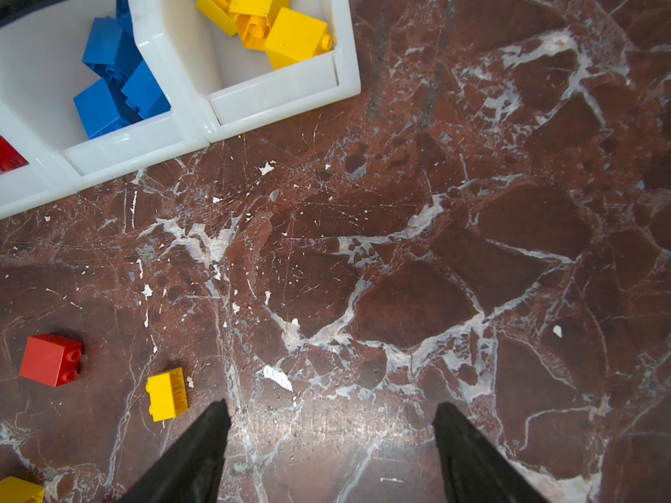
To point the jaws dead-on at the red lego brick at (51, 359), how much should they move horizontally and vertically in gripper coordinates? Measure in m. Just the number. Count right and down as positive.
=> (-0.228, 0.092)
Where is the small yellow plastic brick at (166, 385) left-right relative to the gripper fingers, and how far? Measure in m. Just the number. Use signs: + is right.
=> -0.122
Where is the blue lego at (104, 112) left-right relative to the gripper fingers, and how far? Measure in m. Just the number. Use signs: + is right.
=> -0.175
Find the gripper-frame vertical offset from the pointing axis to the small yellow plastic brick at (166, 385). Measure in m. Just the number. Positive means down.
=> 0.095
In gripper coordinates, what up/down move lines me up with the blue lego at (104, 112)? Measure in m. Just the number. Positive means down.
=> -0.079
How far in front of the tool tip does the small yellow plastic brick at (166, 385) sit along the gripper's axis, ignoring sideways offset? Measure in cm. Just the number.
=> 9.1
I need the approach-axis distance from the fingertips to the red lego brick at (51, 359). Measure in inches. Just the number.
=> 4.5
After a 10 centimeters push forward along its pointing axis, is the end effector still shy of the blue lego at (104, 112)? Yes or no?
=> yes
